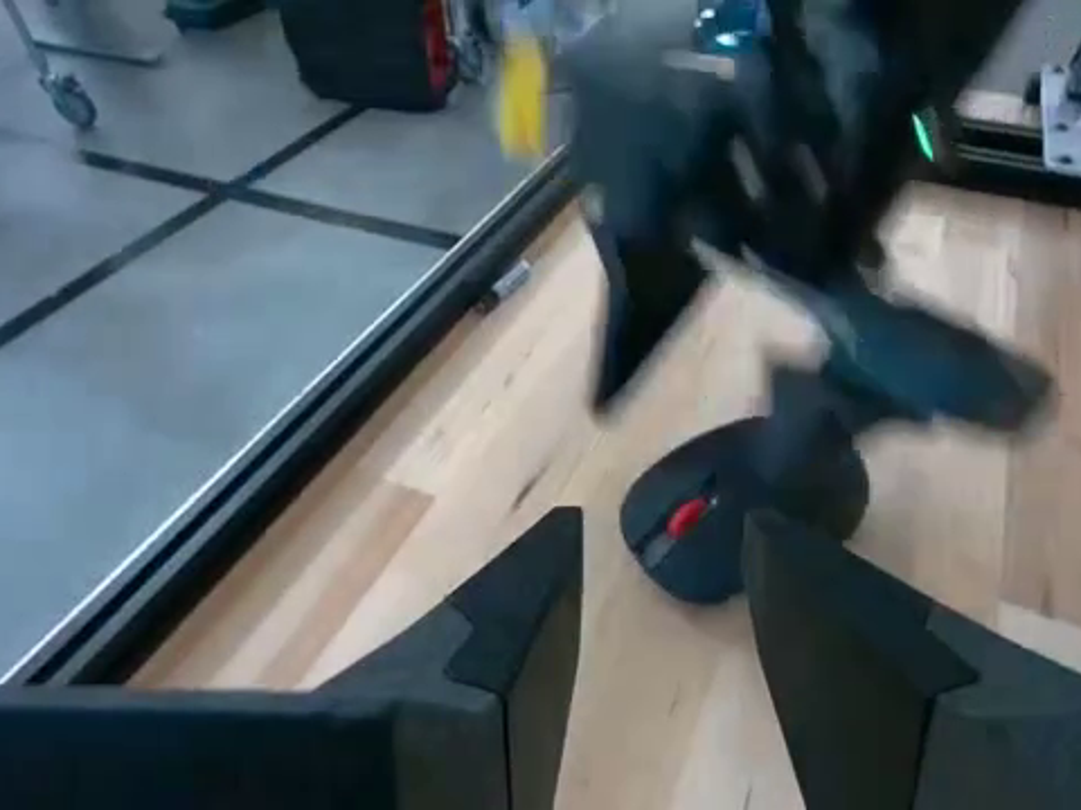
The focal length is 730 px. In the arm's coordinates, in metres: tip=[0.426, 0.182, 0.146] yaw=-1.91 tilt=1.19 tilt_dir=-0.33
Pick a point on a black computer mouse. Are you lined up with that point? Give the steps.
Black computer mouse: pixel (708, 536)
Spot straight below the gripper: below the image
Offset right in the image ≈ 0.026 m
Offset up in the image ≈ 0.096 m
Image right, in the arm's axes = (cos(yaw), sin(yaw)) = (cos(-1.91), sin(-1.91)) = (-0.333, -0.943)
Image up, in the arm's axes = (-sin(yaw), cos(yaw)) = (0.943, -0.333)
Move = offset right × image right + offset up × image up = 0.026 × (-0.333, -0.943) + 0.096 × (0.943, -0.333) = (0.082, -0.056) m
New position = tip + move = (0.426, 0.182) + (0.082, -0.056) = (0.508, 0.126) m
Length of the move = √(0.082² + (-0.056)²) = 0.099 m
Lined up (within 0.02 m)? 0.099 ≥ 0.02, so no
